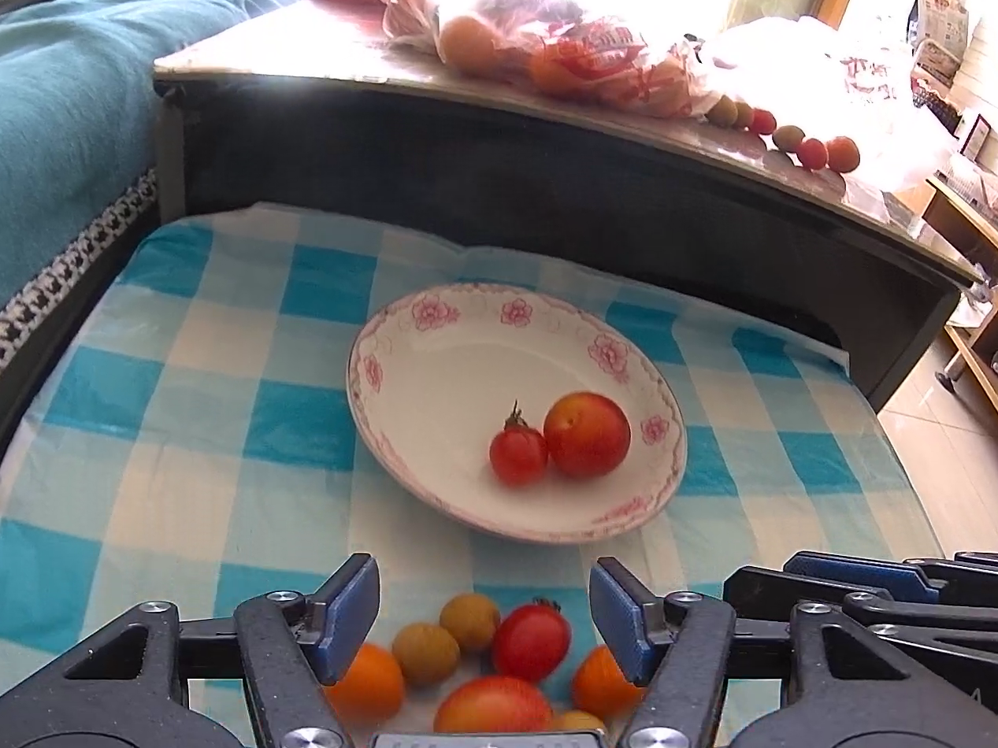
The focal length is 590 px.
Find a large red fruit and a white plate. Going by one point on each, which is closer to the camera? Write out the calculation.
Large red fruit: pixel (584, 428), depth ≈ 28.8 cm
White plate: pixel (439, 368), depth ≈ 33.7 cm
Comparison: 28.8 < 33.7
Closer: large red fruit
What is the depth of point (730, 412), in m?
0.387
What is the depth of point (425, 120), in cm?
30.9
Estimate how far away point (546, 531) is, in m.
0.261
